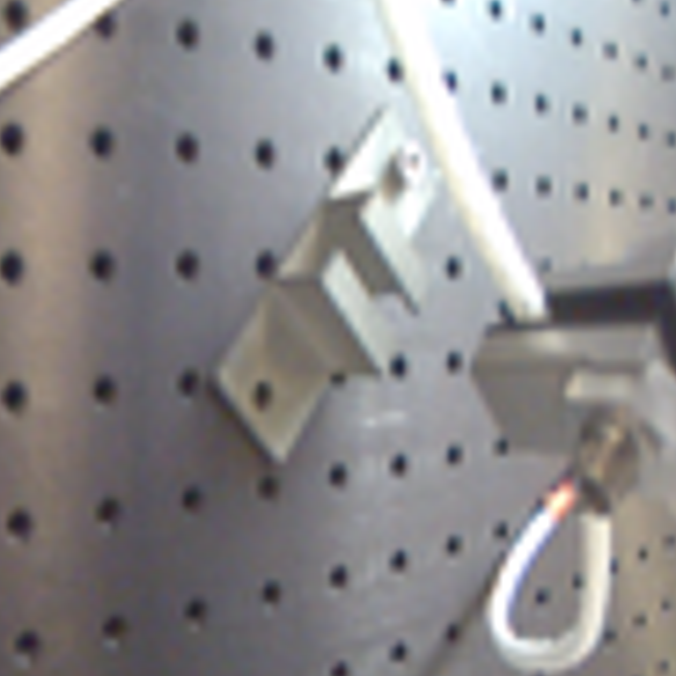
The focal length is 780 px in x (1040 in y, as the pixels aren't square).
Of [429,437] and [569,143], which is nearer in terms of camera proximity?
[429,437]

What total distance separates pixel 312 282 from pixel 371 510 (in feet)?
0.229

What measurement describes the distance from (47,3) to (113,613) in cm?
12.3

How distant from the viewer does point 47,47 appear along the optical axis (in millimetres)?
181

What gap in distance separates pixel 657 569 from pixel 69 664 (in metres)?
0.279

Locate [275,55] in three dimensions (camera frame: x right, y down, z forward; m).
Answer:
(-0.019, -0.064, 0.225)

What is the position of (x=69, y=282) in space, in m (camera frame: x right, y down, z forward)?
(-0.069, -0.011, 0.191)

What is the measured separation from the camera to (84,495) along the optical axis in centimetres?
19.4

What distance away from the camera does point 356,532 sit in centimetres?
24.4

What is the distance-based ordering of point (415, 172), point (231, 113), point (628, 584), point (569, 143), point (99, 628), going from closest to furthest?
point (99, 628), point (231, 113), point (415, 172), point (569, 143), point (628, 584)

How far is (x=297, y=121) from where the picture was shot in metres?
0.230

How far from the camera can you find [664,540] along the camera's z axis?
358mm

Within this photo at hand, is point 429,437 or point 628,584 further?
point 628,584

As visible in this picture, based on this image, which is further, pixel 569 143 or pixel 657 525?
pixel 657 525

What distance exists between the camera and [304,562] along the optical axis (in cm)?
23.4

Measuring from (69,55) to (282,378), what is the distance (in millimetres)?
91

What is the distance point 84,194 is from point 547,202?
0.593 ft

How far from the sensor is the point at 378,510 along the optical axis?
250mm

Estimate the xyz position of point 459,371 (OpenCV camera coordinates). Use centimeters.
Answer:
(4.3, 0.9, 27.5)

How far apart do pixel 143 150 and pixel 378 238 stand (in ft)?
0.218

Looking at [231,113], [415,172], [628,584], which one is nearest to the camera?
[231,113]

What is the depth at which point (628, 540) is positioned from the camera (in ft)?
1.094

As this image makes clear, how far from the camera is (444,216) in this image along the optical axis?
0.264 meters
